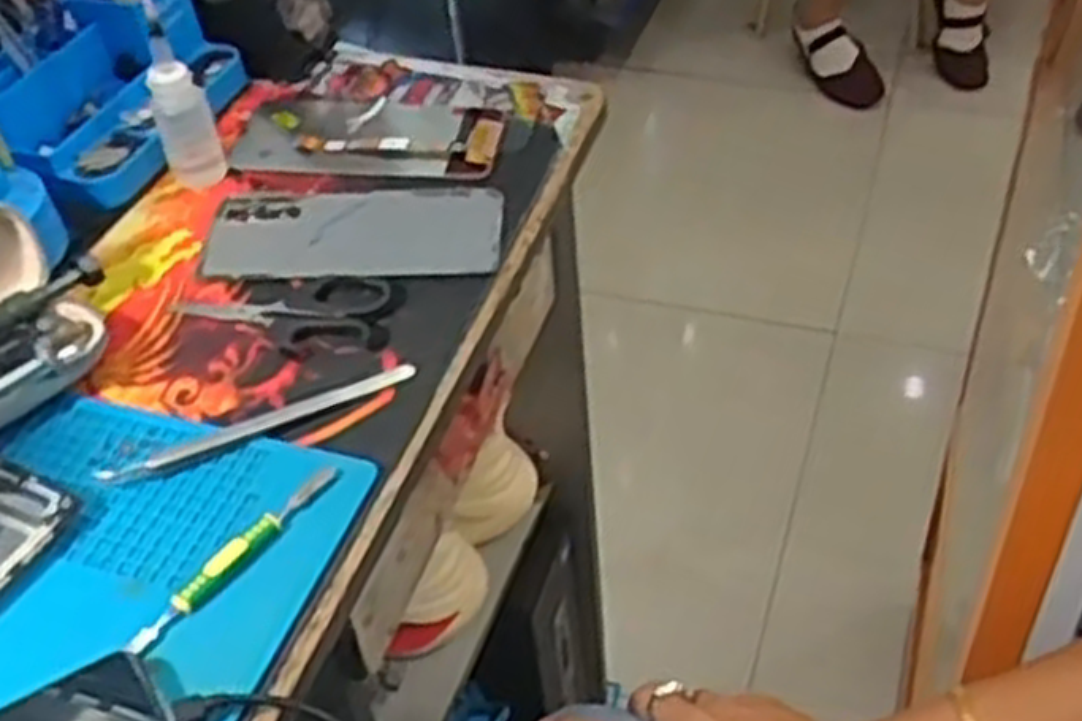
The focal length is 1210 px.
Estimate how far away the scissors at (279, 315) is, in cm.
61.3
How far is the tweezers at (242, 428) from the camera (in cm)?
55.9
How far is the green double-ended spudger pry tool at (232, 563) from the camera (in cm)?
50.9
